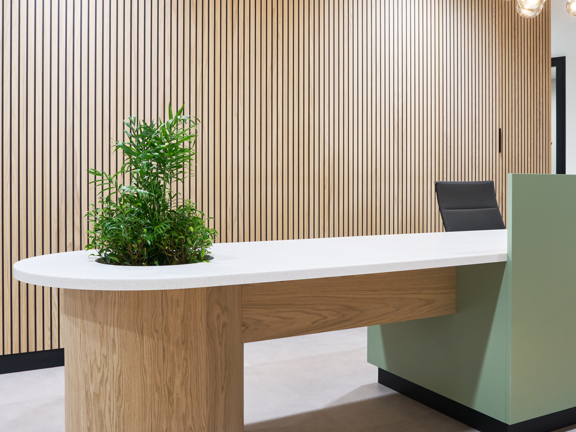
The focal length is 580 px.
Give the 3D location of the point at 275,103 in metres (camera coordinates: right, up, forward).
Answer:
(-0.09, 0.83, 4.22)

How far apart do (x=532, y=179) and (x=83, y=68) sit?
2675 millimetres

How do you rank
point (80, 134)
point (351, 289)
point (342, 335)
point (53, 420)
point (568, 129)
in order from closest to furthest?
1. point (351, 289)
2. point (53, 420)
3. point (80, 134)
4. point (342, 335)
5. point (568, 129)

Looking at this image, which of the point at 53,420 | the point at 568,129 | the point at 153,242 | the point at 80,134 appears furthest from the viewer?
the point at 568,129

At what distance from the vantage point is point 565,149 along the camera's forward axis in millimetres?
8418

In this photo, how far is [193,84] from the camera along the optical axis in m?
3.91

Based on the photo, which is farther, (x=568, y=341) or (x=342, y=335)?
(x=342, y=335)

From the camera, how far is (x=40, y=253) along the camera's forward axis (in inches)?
137

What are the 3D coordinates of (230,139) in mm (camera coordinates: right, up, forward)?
(-400, 535, 4057)

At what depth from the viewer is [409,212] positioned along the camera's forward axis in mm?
4836

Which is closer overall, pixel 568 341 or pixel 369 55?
pixel 568 341

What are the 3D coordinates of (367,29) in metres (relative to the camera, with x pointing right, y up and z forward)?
(0.64, 1.49, 4.59)

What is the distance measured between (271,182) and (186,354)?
250 centimetres

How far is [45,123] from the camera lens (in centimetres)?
347

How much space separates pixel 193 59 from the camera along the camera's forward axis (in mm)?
3897

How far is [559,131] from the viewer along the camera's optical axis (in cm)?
846

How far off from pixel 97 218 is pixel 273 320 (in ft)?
2.36

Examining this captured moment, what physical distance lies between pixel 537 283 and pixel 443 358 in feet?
1.83

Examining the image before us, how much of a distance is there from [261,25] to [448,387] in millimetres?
2779

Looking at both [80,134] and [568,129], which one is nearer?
[80,134]

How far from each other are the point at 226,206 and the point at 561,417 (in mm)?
2405

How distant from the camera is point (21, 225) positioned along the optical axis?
3437 mm

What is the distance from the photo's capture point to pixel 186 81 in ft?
12.7
